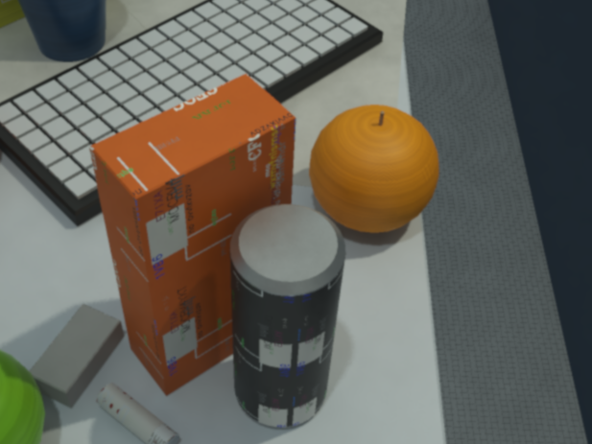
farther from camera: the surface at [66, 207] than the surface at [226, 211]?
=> Yes
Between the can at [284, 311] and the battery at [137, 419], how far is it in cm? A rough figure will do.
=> Roughly 13 cm
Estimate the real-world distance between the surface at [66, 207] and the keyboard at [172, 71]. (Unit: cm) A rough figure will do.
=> Roughly 15 cm
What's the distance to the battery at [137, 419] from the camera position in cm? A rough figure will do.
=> Roughly 45 cm
